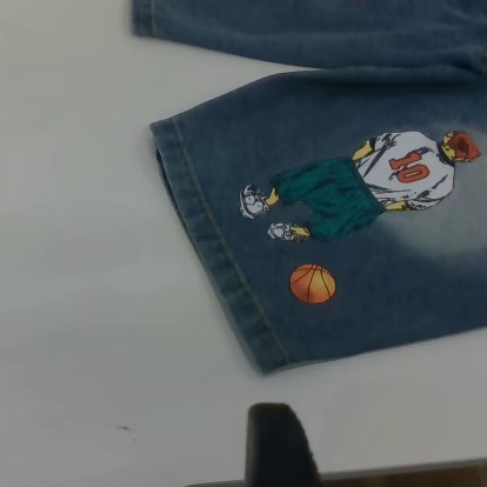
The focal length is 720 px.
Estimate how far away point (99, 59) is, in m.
0.504
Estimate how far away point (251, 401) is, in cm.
36.9
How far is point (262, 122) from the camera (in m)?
0.461
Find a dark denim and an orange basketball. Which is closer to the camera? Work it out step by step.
Dark denim: pixel (413, 100), depth ≈ 46.3 cm
Orange basketball: pixel (313, 285), depth ≈ 39.9 cm
Compare the depths: 39.9 < 46.3
Answer: orange basketball
